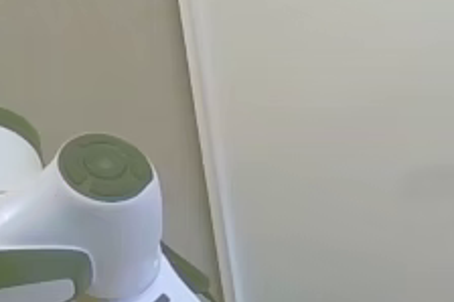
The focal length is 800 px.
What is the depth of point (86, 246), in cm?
61.5
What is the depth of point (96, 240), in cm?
61.5
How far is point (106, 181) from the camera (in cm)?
59.2
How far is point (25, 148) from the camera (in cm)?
66.2
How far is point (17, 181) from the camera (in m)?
0.628
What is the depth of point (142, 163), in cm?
61.6
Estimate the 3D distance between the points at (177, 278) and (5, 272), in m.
0.178
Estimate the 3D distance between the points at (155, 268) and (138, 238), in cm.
6.8
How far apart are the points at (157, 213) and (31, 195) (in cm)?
9.7
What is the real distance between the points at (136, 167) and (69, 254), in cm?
8.4
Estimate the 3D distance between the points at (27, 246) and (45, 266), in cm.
2.0
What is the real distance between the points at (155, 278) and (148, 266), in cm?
2.1
